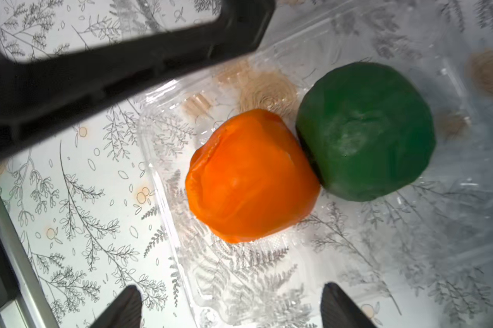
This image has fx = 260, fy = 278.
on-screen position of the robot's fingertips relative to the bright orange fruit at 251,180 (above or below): below
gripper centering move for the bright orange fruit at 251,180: right: 0.011 metres and up: 0.020 metres
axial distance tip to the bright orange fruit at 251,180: 0.044 metres
